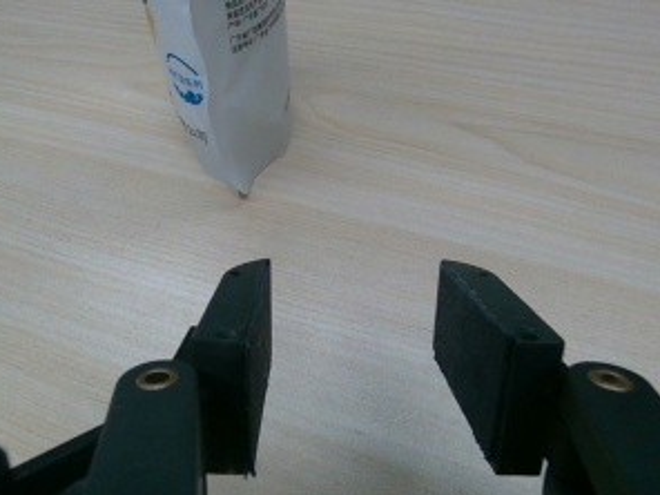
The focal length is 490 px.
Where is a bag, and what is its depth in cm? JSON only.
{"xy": [221, 39], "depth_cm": 14.7}
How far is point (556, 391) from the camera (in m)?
0.071
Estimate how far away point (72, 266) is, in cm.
17.1
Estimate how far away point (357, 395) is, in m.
0.139
